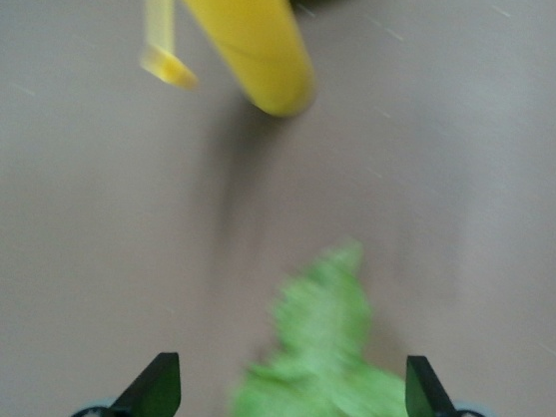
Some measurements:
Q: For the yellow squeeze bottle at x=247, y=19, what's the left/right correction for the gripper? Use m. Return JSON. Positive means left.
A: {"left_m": 0.024}
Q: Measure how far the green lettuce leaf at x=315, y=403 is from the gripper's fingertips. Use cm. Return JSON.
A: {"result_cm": 6.6}
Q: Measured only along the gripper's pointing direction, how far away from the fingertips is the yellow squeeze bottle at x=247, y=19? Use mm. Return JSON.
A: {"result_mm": 35}
